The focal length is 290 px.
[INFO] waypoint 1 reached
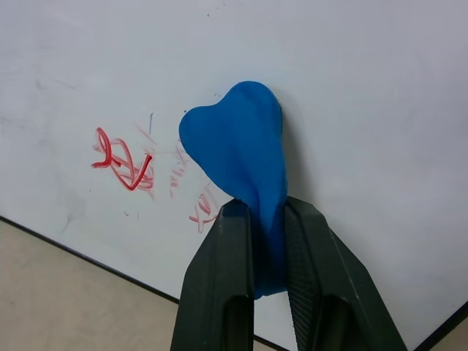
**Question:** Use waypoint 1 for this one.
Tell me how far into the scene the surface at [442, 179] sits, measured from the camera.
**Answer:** approx. 97 millimeters

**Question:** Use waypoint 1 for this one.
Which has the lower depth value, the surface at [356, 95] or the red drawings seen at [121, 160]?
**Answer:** the surface at [356, 95]

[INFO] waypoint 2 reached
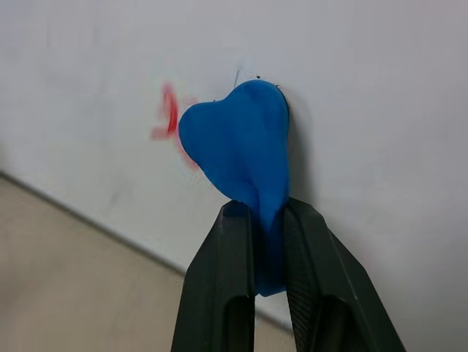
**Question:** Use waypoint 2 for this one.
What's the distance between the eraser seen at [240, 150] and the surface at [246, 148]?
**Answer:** approx. 2 millimeters

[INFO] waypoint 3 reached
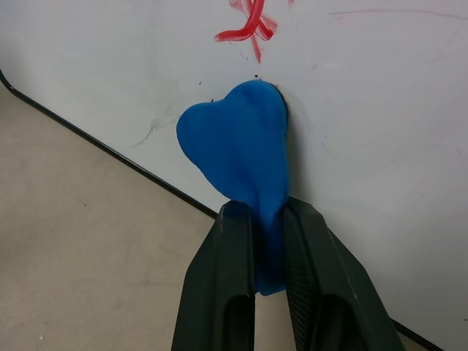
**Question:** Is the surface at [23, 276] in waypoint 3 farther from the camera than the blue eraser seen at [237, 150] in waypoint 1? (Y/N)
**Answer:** Y

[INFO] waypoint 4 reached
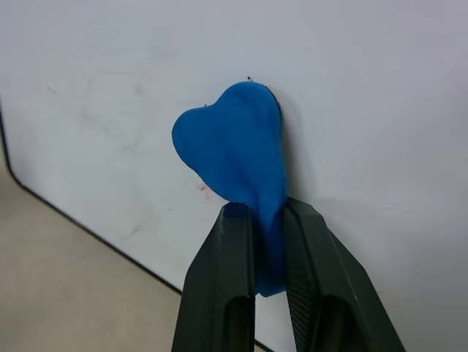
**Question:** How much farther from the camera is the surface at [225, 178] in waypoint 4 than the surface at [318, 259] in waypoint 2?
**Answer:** 27 millimeters

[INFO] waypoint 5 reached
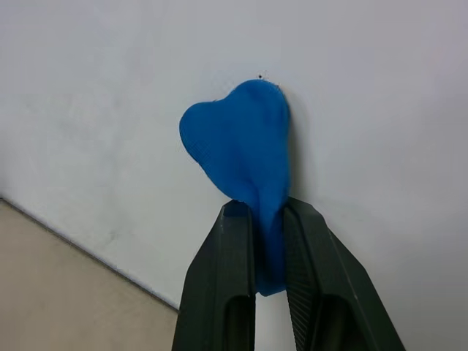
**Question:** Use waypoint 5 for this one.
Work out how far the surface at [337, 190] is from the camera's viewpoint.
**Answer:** approx. 97 millimeters

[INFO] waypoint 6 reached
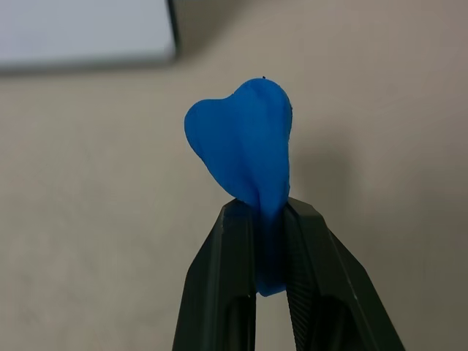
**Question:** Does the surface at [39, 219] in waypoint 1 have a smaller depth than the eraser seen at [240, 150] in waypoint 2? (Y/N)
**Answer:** N

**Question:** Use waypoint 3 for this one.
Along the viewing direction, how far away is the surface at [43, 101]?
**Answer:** approx. 157 millimeters

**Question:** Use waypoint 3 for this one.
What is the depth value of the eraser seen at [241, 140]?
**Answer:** approx. 88 millimeters

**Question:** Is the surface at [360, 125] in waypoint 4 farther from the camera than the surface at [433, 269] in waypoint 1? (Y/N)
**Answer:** N

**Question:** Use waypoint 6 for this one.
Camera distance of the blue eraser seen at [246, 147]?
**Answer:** approx. 87 millimeters

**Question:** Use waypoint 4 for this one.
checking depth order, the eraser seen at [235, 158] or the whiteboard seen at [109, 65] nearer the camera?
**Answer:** the eraser

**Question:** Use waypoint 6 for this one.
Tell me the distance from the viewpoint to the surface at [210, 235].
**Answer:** approx. 74 millimeters

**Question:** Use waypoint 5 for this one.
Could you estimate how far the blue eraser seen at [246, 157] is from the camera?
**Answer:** approx. 90 millimeters

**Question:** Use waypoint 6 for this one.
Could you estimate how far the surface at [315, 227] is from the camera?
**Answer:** approx. 71 millimeters

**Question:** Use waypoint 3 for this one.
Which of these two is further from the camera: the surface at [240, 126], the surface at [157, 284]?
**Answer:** the surface at [157, 284]

